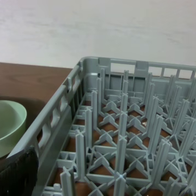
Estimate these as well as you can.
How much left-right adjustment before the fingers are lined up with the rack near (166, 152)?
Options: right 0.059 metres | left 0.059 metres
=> right 0.059 metres
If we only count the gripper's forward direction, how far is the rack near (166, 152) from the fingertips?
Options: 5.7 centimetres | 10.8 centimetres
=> 10.8 centimetres
